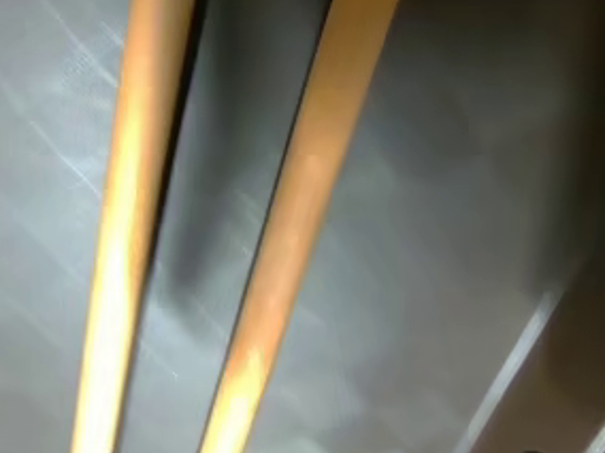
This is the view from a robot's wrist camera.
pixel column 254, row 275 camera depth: 0.105 m
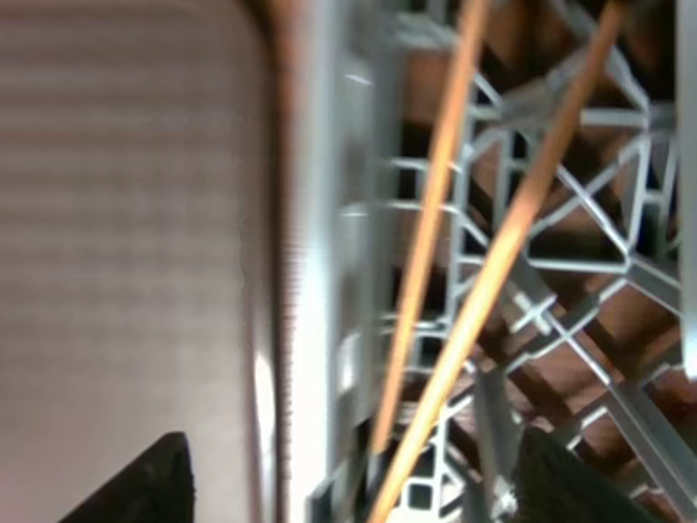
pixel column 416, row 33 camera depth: 0.211 m
